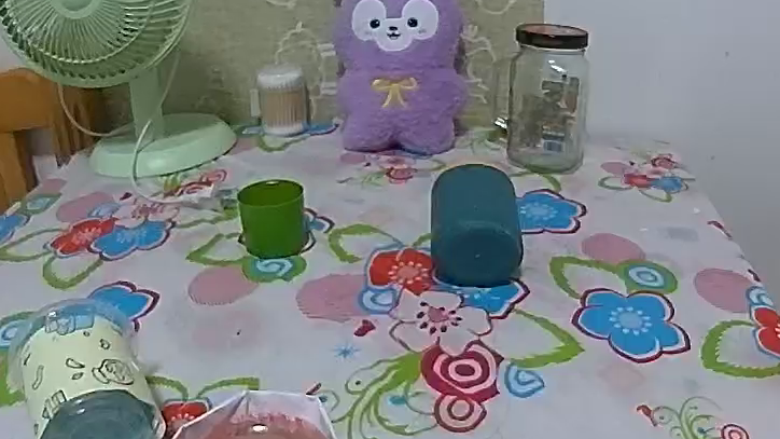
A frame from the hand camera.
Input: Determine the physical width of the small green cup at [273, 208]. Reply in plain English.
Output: The physical width of the small green cup at [273, 208] comes out to 5.0 centimeters.
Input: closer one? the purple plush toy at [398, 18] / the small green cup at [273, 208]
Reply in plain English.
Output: In this photo, of the purple plush toy at [398, 18] and the small green cup at [273, 208], the one closer to the camera is the small green cup.
